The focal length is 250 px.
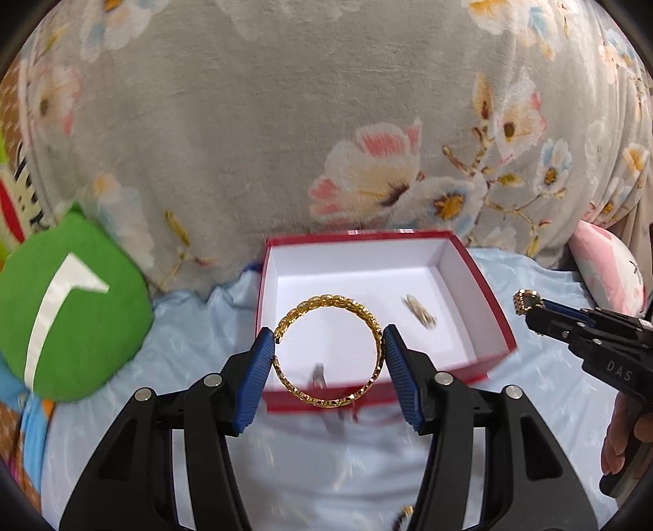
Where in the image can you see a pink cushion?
[603, 261]

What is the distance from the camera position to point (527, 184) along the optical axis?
15.63 inches

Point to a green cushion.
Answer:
(69, 310)

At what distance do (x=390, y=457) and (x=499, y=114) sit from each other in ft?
1.73

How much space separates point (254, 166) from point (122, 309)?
0.32m

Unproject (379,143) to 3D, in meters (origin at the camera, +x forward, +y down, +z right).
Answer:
(0.323, -0.172, 0.075)

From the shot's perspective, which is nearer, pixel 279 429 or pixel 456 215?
pixel 279 429

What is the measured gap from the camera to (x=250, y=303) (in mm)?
409

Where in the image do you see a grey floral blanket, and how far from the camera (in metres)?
(326, 123), 0.292 metres

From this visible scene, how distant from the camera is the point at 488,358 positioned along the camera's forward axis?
236 mm

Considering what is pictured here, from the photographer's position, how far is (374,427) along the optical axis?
0.854ft

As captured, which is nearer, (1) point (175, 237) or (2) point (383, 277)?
(1) point (175, 237)

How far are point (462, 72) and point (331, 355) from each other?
46.4 cm

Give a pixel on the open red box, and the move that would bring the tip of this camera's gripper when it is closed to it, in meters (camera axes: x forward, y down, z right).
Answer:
[469, 300], offset (0.233, 0.023, 0.235)

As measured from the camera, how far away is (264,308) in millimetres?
329

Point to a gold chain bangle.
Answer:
(326, 302)

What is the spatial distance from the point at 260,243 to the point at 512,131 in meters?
0.51

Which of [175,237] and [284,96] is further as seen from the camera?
[175,237]

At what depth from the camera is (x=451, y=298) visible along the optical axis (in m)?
0.41

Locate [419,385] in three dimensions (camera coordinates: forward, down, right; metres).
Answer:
(0.071, 0.039, 0.030)

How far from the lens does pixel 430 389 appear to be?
6.9 centimetres

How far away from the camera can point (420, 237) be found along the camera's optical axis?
1.370ft
